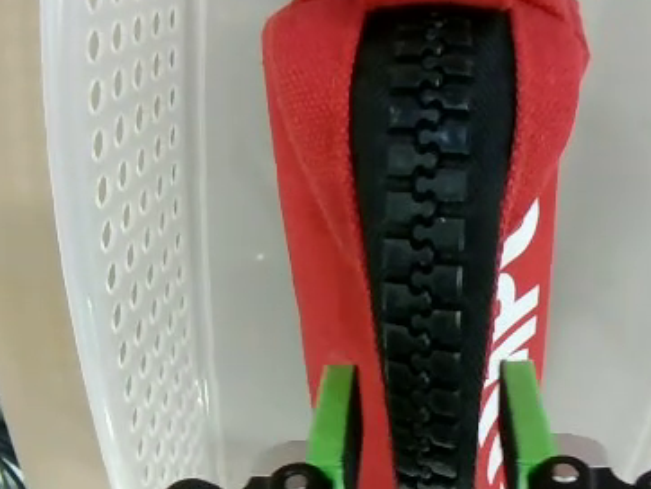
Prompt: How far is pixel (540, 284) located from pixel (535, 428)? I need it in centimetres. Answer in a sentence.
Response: The distance separating pixel (540, 284) and pixel (535, 428) is roughly 7.1 centimetres.

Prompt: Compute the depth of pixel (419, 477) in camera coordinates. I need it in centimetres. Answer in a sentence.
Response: From the lens, pixel (419, 477) is about 11.7 centimetres away.

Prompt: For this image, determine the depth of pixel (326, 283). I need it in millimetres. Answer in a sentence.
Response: Along the camera's viewing axis, pixel (326, 283) is 156 millimetres out.

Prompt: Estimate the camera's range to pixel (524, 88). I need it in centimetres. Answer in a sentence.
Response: In this image, the depth of pixel (524, 88) is roughly 10.3 centimetres.

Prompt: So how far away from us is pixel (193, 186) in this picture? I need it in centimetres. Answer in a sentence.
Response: The camera is separated from pixel (193, 186) by 21.5 centimetres.

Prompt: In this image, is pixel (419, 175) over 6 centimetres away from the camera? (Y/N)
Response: Y

